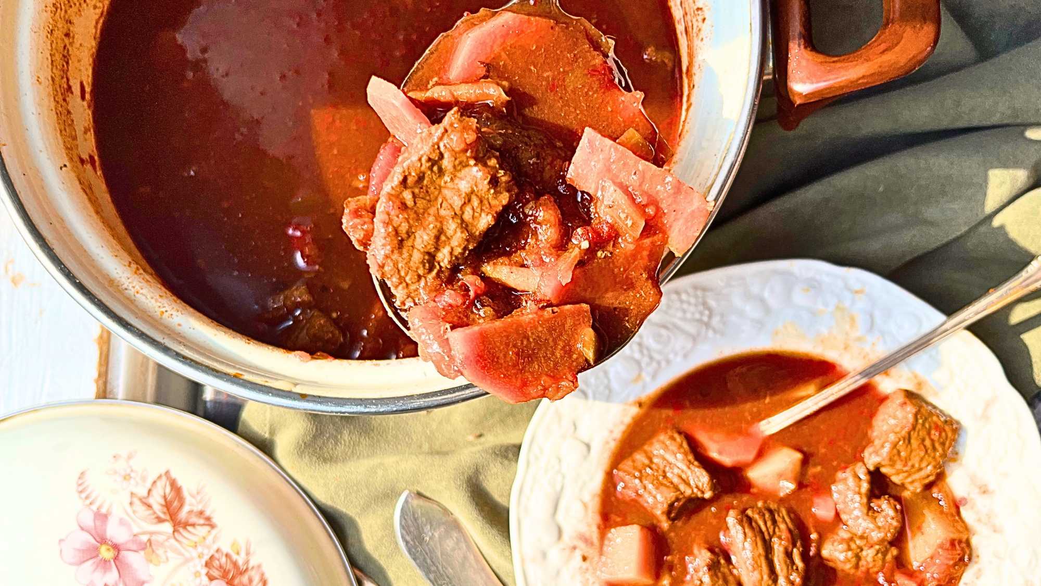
<question>How far off is the chunk of beef at (x=436, y=208) from whoever took this picture?</question>
<answer>217 millimeters.</answer>
<question>How far is the chunk of beef at (x=436, y=208) located from point (x=493, y=358)?</question>
<answer>38 millimeters.</answer>
<question>how far is it point (x=241, y=210) to point (x=365, y=338)</question>
<answer>49 millimeters.</answer>
